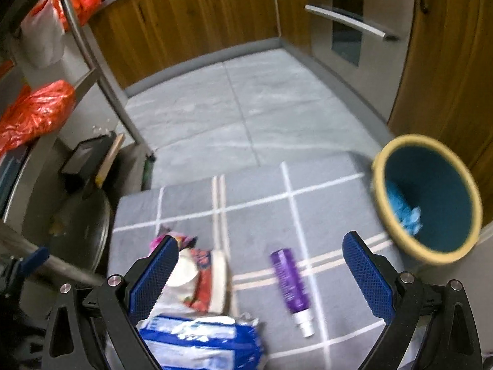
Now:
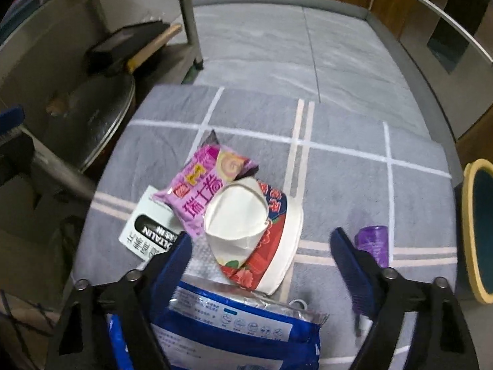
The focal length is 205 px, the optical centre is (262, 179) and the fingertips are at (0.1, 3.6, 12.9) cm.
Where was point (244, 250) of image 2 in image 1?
[189, 290]
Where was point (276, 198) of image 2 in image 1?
[204, 256]
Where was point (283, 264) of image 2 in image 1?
[220, 293]
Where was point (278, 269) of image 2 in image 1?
[218, 297]
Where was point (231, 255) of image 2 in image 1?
[184, 294]
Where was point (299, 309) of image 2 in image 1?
[238, 318]
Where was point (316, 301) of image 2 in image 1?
[257, 311]
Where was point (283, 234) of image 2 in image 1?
[213, 276]
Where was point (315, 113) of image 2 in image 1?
[225, 183]
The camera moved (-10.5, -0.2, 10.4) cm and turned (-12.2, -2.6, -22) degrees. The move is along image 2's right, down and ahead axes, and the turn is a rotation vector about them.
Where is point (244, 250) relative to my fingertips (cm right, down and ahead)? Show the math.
In image 1: (189, 290)
Lens distortion: too large to triangulate
Depth by eye: about 14.1 cm
Right of the camera: about -1.3 cm
Down from the camera: about 5.2 cm
From the fingertips = (right, down, depth) - fingertips = (-1.3, 5.2, 14.1) - (0.1, 3.6, 12.9) = (-1.4, 1.6, 1.2) cm
If I closed now, would that point be between the fingertips? maybe
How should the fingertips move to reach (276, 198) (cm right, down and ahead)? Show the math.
In image 1: (204, 256)
Lens distortion: too large to triangulate
Depth by eye: about 17.4 cm
Right of the camera = (x - centre x) * depth / focal length = (276 - 262) * 17.4 / 205 = 1.2 cm
Down from the camera = (y - centre y) * depth / focal length = (198 - 179) * 17.4 / 205 = 1.6 cm
From the fingertips = (right, down, depth) - fingertips = (1.2, 1.6, 17.4) - (0.1, 3.6, 12.9) = (1.1, -2.0, 4.5) cm
If I closed now, would that point be between the fingertips? no
